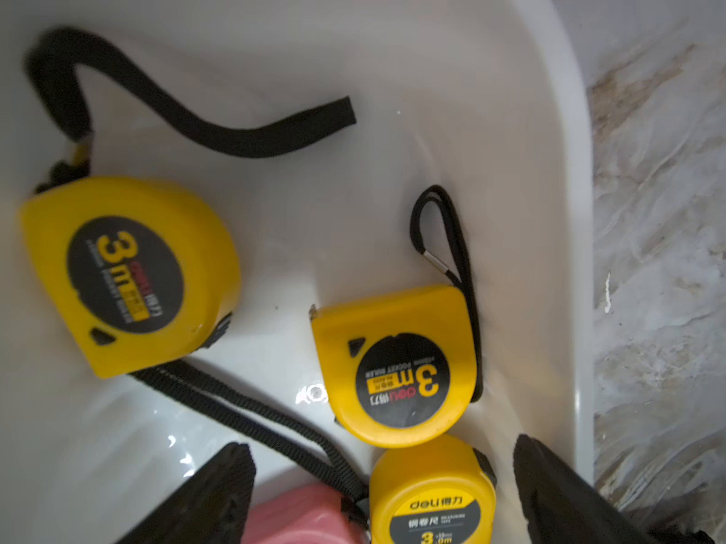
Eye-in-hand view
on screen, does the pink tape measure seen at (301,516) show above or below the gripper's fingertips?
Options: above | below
below
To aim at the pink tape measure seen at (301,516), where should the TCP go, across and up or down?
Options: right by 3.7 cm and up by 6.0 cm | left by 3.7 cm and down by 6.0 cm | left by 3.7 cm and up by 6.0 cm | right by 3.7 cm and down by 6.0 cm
left by 3.7 cm and down by 6.0 cm
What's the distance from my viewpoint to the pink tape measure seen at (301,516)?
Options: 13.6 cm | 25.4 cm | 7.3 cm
13.6 cm
